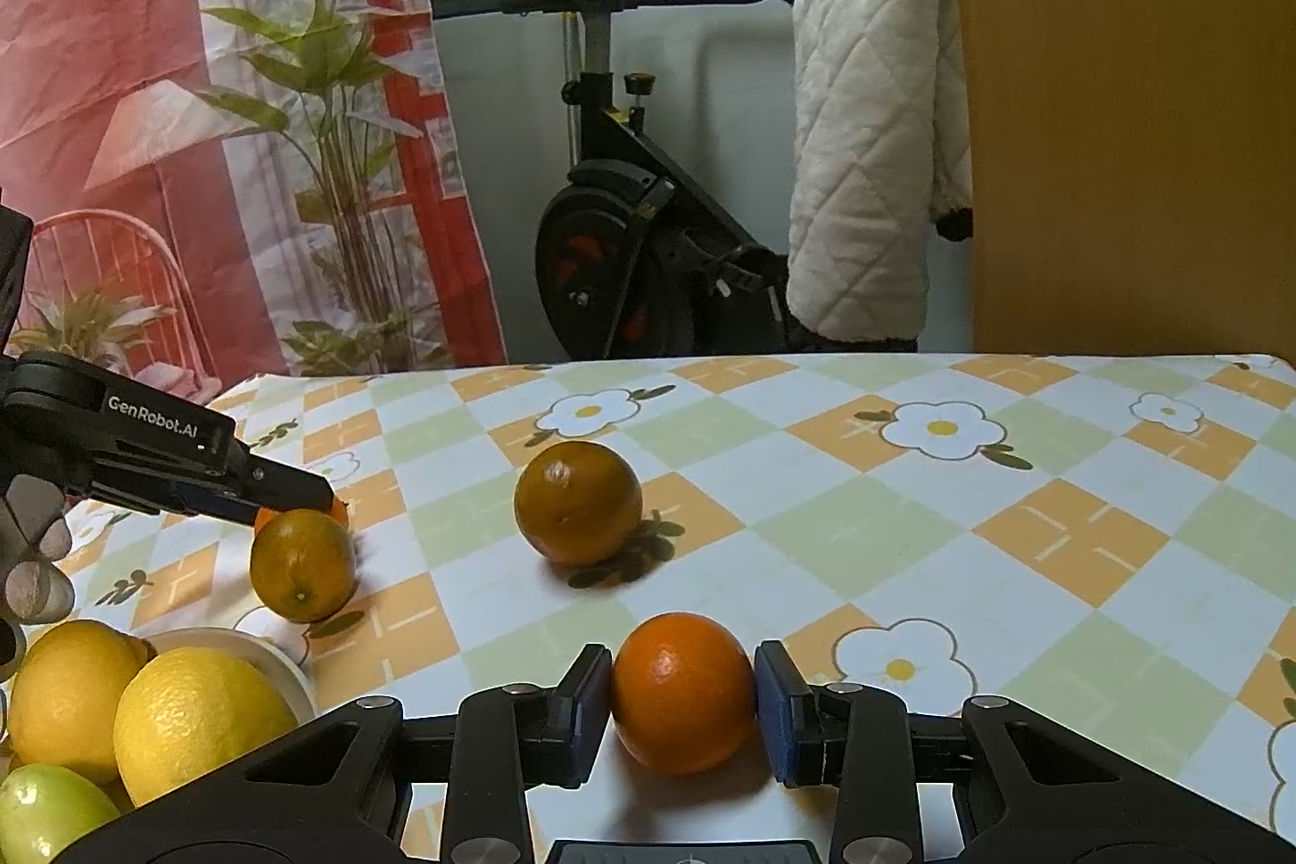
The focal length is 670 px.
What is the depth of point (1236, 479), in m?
0.212
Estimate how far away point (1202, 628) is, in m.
0.159
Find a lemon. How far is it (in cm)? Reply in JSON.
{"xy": [195, 707], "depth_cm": 12.2}
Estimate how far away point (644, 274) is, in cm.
116.4
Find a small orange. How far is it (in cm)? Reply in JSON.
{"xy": [681, 687], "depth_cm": 12.7}
